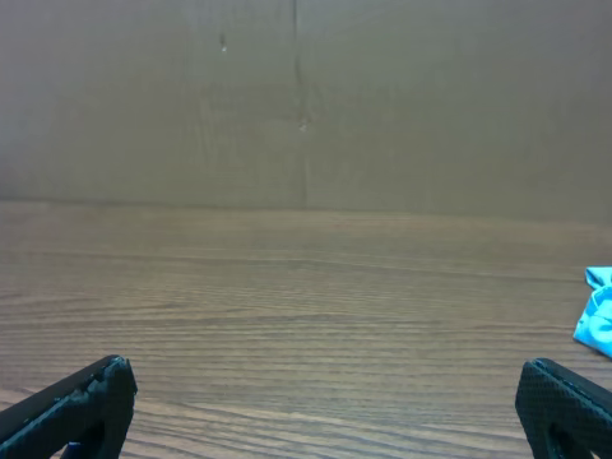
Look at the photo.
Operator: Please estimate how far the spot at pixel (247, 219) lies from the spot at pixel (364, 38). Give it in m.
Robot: 0.300 m
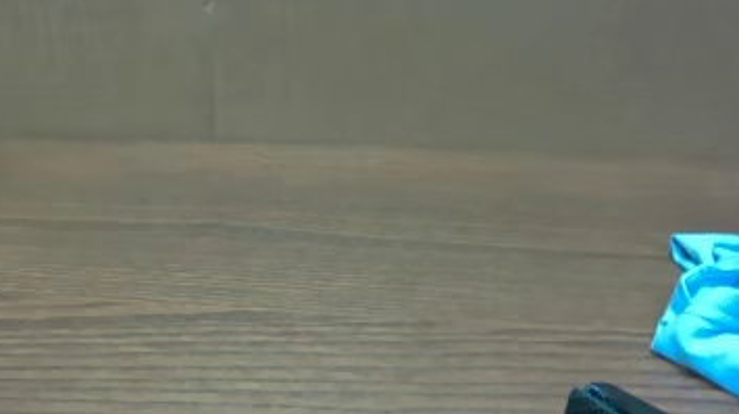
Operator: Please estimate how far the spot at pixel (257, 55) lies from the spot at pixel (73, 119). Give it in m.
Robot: 0.193 m
